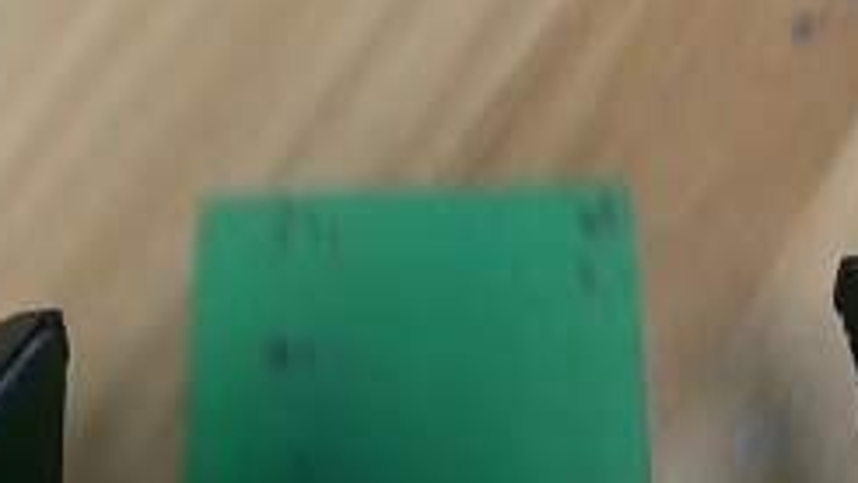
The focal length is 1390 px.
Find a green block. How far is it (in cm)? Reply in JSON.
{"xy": [418, 407], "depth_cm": 12.2}
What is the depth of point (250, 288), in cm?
12.9
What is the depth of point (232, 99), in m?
0.181
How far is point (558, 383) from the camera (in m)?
0.121
